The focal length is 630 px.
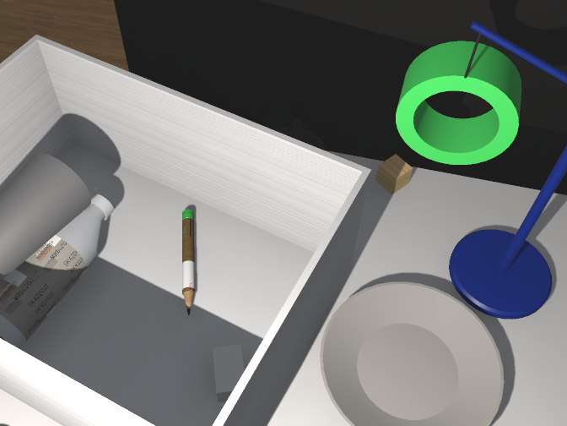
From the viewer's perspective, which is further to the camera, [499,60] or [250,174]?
[250,174]

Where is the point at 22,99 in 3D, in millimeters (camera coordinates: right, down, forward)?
(-291, -127, 704)

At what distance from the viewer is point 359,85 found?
1.203m

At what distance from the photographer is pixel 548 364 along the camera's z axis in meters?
0.661

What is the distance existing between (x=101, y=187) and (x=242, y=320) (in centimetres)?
25.6

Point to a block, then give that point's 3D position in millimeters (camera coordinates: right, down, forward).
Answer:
(227, 369), at (-55, 154, 619)

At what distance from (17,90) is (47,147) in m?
0.100

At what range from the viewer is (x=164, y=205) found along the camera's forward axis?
2.517ft

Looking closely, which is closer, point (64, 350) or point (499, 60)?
point (499, 60)

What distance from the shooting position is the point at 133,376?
638 millimetres

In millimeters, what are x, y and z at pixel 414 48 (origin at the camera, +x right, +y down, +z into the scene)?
(232, -290, 1109)

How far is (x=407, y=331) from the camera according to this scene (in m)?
0.675

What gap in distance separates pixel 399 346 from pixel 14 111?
49.3 cm

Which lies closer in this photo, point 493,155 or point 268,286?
point 493,155

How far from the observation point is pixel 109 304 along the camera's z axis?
26.98 inches

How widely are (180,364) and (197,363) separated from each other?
18mm

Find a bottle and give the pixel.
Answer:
[39, 279]

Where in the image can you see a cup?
[24,215]

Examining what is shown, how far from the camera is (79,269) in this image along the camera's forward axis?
66.8 cm

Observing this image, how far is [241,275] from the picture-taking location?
0.712 meters
